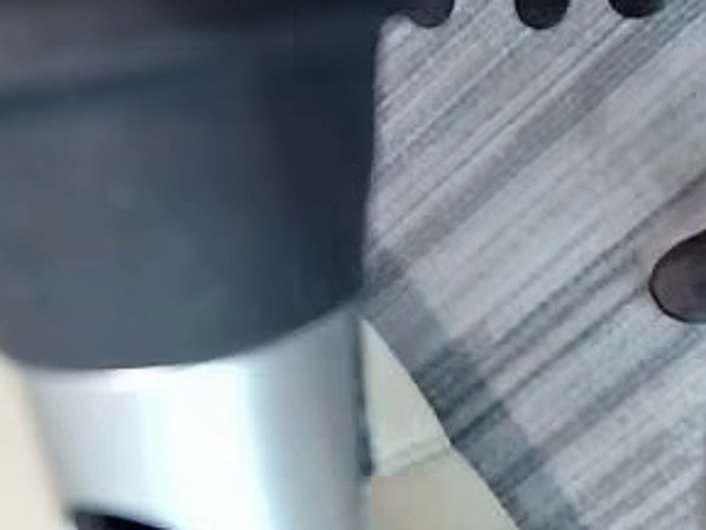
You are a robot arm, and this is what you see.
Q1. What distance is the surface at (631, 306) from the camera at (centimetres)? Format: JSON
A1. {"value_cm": 56.9}

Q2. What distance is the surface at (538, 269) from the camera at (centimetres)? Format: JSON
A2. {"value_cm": 59.9}

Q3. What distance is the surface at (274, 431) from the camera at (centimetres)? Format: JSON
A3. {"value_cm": 5.3}

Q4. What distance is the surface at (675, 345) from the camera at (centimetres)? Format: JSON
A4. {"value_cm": 55.4}

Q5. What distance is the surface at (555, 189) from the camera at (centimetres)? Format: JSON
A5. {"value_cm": 59.6}

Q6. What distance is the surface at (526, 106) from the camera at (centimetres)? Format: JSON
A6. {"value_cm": 60.9}

